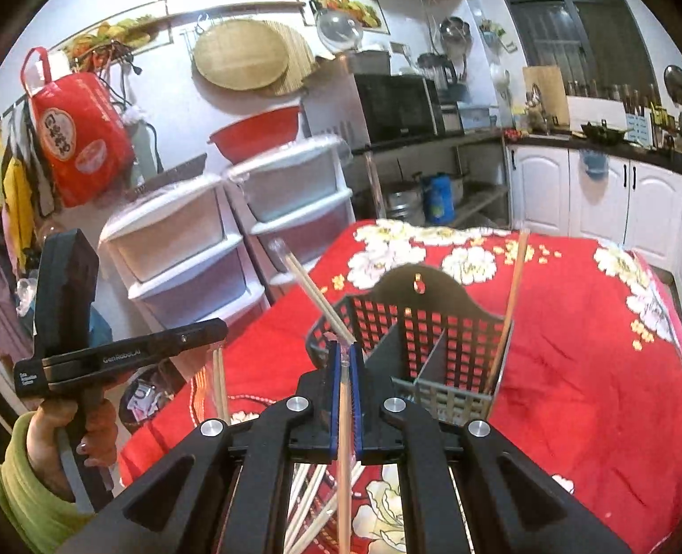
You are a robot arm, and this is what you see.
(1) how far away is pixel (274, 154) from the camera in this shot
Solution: 62.6 cm
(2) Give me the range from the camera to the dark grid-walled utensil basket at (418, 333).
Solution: 25.8 cm
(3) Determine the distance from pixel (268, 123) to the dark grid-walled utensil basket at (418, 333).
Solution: 66.1 cm
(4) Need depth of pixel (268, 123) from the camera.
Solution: 63.6 cm
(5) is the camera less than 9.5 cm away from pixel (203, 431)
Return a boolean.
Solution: True
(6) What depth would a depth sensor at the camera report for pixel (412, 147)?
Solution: 87.6 cm
